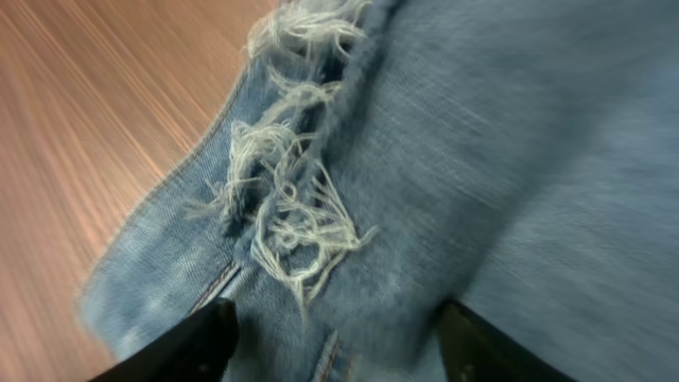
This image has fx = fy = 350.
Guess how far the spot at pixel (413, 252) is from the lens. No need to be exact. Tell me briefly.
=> 5 inches or so.
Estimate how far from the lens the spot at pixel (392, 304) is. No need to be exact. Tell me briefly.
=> Close to 5 inches.
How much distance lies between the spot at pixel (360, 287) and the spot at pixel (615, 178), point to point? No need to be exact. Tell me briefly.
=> Best guess: 4 inches.
